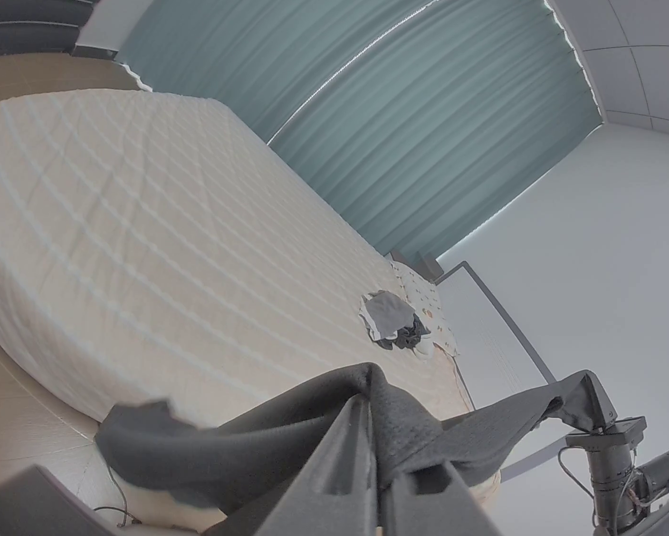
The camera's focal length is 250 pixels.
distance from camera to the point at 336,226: 1416 mm
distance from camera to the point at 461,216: 1948 mm
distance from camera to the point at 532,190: 1668 mm
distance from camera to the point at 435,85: 1434 mm
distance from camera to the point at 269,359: 487 mm
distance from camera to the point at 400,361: 891 mm
